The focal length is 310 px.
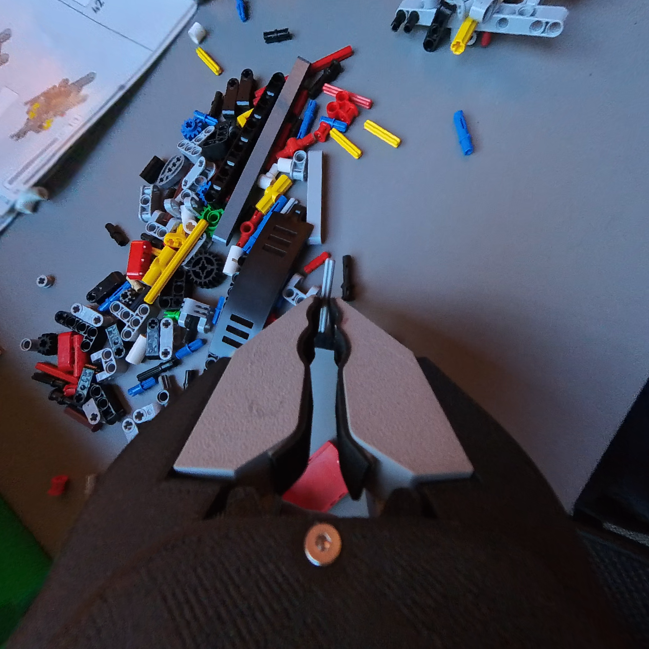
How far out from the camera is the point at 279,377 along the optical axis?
0.087 meters

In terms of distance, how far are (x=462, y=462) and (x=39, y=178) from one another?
0.945 ft

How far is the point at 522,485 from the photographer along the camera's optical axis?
0.201 ft

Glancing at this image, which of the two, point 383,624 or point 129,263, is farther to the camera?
point 129,263

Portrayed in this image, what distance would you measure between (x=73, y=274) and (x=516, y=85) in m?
0.280

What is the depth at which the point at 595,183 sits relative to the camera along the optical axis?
0.156 meters

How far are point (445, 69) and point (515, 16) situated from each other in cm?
3.6

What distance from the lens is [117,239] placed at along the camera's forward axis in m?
0.187

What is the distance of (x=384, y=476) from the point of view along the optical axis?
6.6 centimetres

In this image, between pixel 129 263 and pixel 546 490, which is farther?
pixel 129 263

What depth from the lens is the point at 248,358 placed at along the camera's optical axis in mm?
95

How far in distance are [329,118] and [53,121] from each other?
187 mm

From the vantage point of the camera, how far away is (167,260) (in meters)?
0.175

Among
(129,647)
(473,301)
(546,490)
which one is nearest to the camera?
(129,647)

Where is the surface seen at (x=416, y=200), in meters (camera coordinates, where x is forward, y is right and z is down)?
(0.169, 0.050, -0.067)

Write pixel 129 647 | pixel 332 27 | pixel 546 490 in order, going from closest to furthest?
1. pixel 129 647
2. pixel 546 490
3. pixel 332 27

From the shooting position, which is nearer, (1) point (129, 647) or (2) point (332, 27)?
(1) point (129, 647)

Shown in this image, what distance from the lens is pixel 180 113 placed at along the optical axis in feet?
0.656

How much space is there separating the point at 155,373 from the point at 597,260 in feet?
0.769

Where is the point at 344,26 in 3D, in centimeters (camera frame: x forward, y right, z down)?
(19.3, 1.3, -18.3)

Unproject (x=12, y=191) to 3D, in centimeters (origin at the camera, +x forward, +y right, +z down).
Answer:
(20.9, -20.7, -8.8)

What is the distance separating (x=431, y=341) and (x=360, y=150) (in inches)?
4.41

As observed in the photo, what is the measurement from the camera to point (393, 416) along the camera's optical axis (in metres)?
0.076
